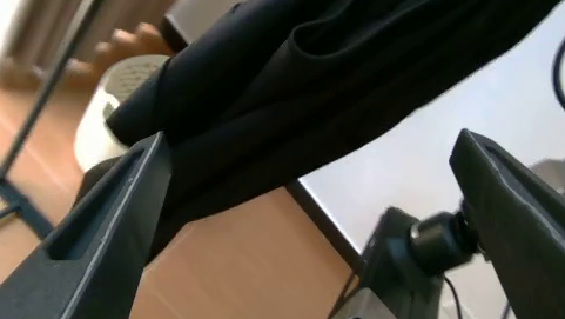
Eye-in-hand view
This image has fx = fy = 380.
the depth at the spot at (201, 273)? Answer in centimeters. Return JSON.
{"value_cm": 132.1}
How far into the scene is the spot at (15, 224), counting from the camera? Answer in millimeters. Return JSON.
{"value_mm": 1007}
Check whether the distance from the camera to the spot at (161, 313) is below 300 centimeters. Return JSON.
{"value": true}
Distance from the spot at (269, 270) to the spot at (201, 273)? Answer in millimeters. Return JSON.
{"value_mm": 310}
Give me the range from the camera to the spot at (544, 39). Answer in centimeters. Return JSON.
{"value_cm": 122.3}
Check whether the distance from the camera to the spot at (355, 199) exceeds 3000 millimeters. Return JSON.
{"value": false}
